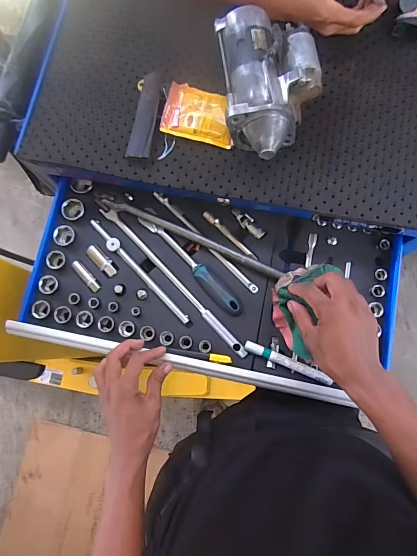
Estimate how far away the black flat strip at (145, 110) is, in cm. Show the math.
Opposite edges: (154, 72), (136, 159)
Physical size across the view: about 13.9 cm
Size in pixels = sqrt((154 - 136)^2 + (159 - 72)^2) = 89 px
Focal length: about 360 px
Distance = focal length * physical size / size in pixels = 360 * 13.9 / 89 = 56.2 cm
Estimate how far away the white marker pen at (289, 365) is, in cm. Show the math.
Opposite edges: (245, 344), (332, 382)
Physical size across the view: about 14.8 cm
Size in pixels = sqrt((332 - 245)^2 + (382 - 344)^2) = 95 px
Distance = focal length * physical size / size in pixels = 360 * 14.8 / 95 = 56.1 cm
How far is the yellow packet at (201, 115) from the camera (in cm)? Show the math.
Opposite edges: (160, 125), (233, 144)
Physical size across the view: about 12.0 cm
Size in pixels = sqrt((233 - 160)^2 + (144 - 125)^2) = 75 px
Distance = focal length * physical size / size in pixels = 360 * 12.0 / 75 = 57.6 cm
